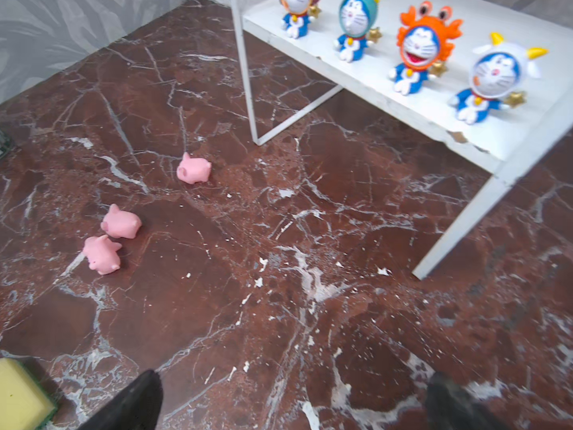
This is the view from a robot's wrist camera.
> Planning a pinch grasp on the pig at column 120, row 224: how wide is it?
About 1.6 inches
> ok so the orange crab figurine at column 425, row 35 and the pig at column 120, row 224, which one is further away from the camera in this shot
The pig
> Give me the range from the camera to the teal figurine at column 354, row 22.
About 8.0 inches
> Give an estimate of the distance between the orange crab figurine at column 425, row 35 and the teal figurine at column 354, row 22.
About 2.3 inches
